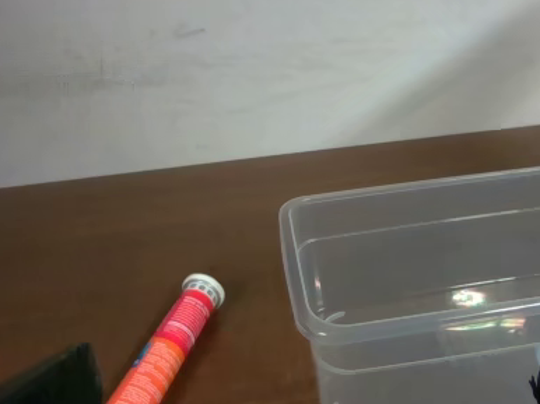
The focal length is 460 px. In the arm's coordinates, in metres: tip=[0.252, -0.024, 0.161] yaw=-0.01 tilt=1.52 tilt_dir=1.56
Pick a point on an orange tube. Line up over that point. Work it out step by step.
Orange tube: pixel (133, 403)
Spot straight below the gripper: below the picture
Error right in the picture ~ -0.118 m
Error up in the picture ~ 0.107 m
Picture right, in the arm's axes = (cos(yaw), sin(yaw)) = (cos(-0.01), sin(-0.01)) = (1.000, -0.010)
Picture up, in the arm's axes = (-sin(yaw), cos(yaw)) = (0.010, 1.000)
Move = error right * picture right + error up * picture up = -0.118 * (1.000, -0.010) + 0.107 * (0.010, 1.000) = (-0.117, 0.108) m
Goal = tip + move = (0.252, -0.024) + (-0.117, 0.108) = (0.135, 0.084) m
Length of the move = sqrt((-0.117)**2 + 0.108**2) = 0.159 m
Already lined up (within 0.02 m)? 0.159 >= 0.02, so no
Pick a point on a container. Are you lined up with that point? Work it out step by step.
Container: pixel (448, 270)
Spot straight below the gripper: below the picture
Error right in the picture ~ 0.092 m
Error up in the picture ~ 0.223 m
Picture right, in the arm's axes = (cos(yaw), sin(yaw)) = (cos(-0.01), sin(-0.01)) = (1.000, -0.010)
Picture up, in the arm's axes = (-sin(yaw), cos(yaw)) = (0.010, 1.000)
Move = error right * picture right + error up * picture up = 0.092 * (1.000, -0.010) + 0.223 * (0.010, 1.000) = (0.094, 0.222) m
Goal = tip + move = (0.252, -0.024) + (0.094, 0.222) = (0.346, 0.198) m
Length of the move = sqrt(0.094**2 + 0.222**2) = 0.241 m
Lined up (within 0.02 m)? 0.241 >= 0.02, so no
